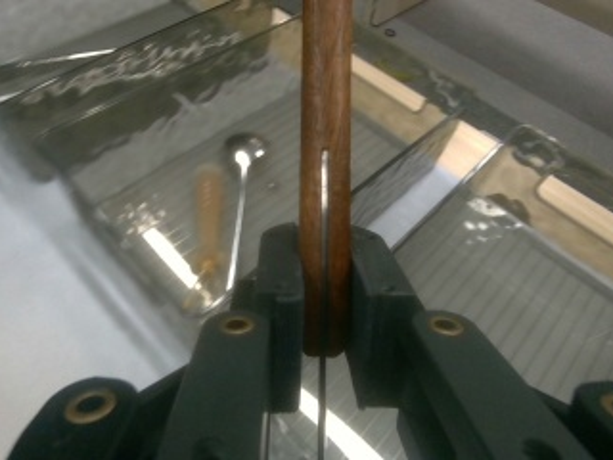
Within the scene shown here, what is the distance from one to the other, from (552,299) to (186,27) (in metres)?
0.342

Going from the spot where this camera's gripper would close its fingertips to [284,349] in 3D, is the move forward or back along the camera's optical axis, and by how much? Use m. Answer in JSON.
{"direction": "back", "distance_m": 0.039}

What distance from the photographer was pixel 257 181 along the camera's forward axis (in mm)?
331

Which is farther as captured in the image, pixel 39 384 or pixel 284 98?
pixel 284 98

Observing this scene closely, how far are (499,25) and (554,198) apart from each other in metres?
1.916

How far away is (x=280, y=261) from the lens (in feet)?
0.280

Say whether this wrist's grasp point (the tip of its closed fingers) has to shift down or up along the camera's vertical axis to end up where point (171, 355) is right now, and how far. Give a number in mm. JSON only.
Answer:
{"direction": "down", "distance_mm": 70}

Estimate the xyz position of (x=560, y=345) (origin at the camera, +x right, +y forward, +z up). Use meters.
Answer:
(0.170, 0.290, -0.078)

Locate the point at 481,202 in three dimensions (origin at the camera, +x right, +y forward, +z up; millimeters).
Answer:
(143, 352, 23)

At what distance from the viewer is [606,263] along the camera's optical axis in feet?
1.030

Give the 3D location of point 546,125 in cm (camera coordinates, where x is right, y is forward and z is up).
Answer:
(85.9, 154.1, 37.5)

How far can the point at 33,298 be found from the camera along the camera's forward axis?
0.838 ft

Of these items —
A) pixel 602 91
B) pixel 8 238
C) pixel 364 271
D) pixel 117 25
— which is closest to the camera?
pixel 364 271

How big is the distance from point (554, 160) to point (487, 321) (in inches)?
4.72

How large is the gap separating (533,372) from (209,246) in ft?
0.752

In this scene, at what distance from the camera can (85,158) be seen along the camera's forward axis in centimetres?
26.7

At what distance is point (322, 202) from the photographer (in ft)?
0.281

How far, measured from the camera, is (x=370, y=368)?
75 mm

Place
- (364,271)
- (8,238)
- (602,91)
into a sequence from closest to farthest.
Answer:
(364,271), (8,238), (602,91)

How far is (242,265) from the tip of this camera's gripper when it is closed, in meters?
0.181

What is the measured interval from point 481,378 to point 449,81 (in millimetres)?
304

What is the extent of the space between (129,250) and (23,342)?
8.3 centimetres

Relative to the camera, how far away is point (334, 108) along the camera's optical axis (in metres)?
0.084

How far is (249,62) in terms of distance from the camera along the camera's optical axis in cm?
33.1

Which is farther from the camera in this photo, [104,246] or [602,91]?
[602,91]

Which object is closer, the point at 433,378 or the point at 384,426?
the point at 433,378

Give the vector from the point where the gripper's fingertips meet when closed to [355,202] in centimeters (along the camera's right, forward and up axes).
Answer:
(2.7, 14.0, 2.3)
